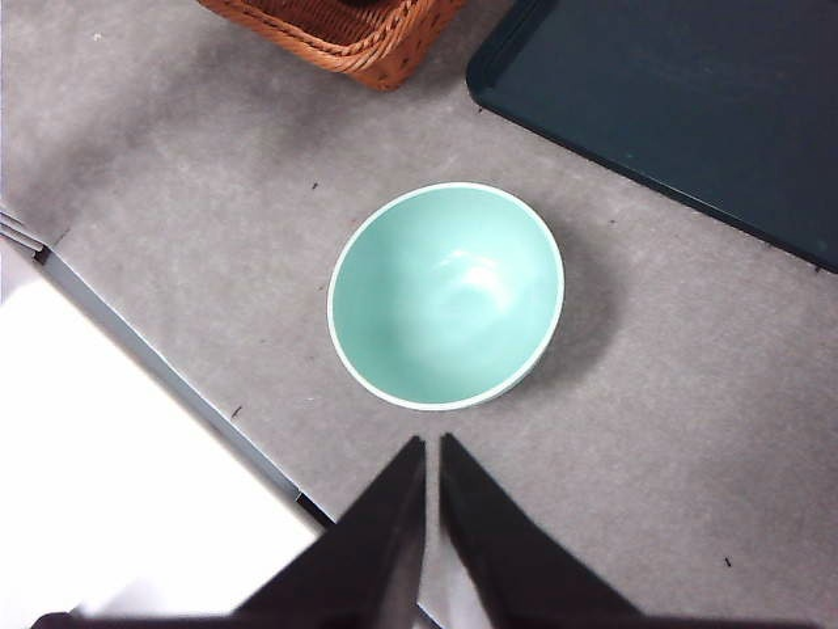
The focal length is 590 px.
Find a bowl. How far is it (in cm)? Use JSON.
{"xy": [445, 295], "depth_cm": 34.5}
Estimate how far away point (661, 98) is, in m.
0.35
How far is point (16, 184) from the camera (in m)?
0.49
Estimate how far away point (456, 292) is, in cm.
34.5
